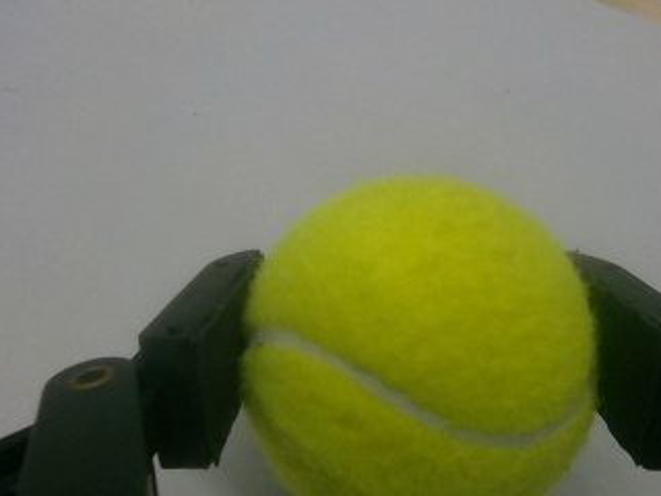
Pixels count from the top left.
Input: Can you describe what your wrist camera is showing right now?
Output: A fuzzy yellow-green tennis ball with a pale curved seam sits between two dark gripper fingers. Behind it is a plain, light grey surface. A small patch of tan shows in the top right corner.
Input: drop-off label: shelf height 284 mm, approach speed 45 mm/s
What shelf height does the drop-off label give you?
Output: The label gives a shelf height of 284 mm.
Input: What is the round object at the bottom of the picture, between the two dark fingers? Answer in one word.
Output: Ball
Input: how far the ball seen at (418, 335) from the surface at (637, 23)
I need it in inches.
Output: 11.3
